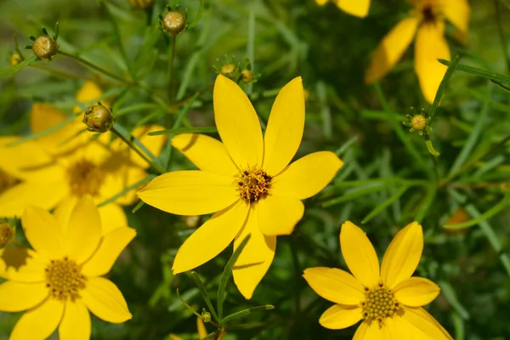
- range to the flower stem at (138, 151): 20.0 cm
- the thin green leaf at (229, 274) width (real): 0.2 cm
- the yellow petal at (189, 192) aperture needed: 1.0 cm
